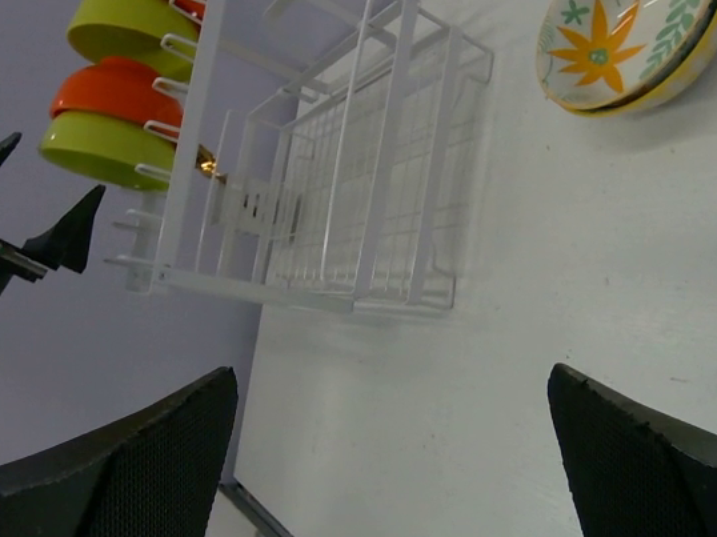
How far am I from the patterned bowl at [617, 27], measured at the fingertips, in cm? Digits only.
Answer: 32.9
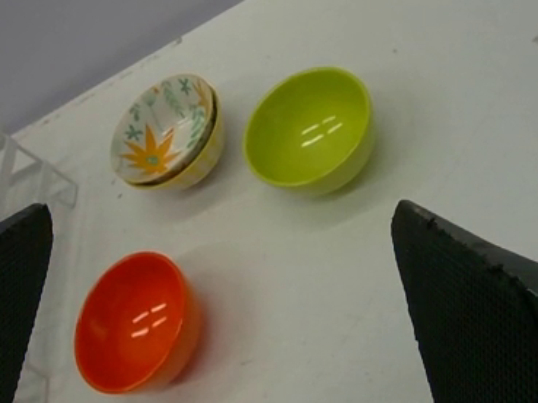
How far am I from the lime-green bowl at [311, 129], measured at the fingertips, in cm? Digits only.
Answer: 35.2
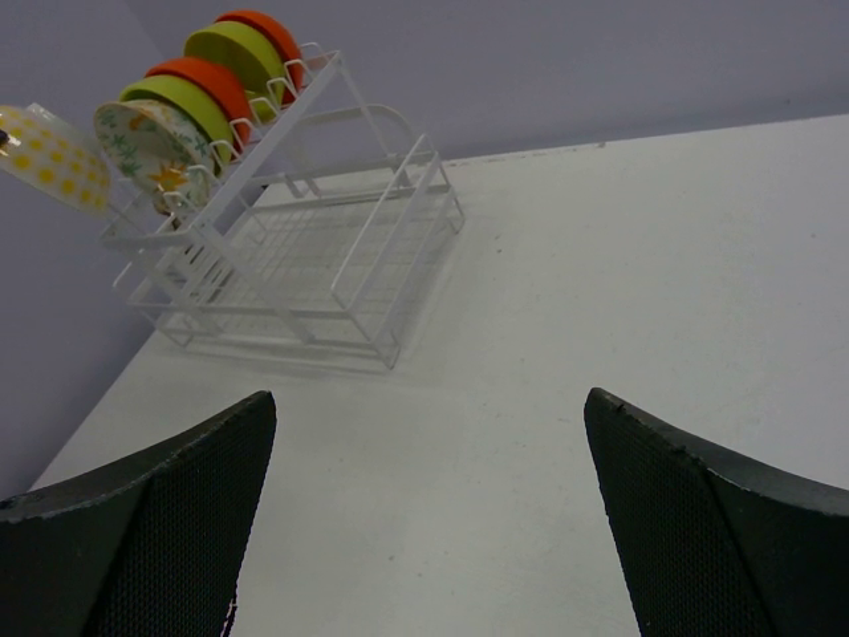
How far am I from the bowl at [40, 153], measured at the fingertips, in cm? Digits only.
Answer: 42.2
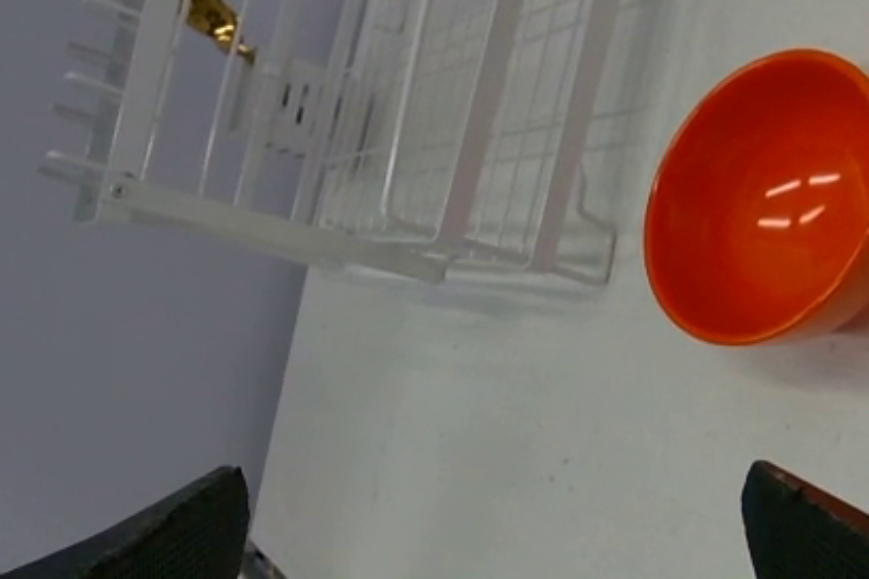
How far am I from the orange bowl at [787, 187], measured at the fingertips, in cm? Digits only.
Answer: 23.2
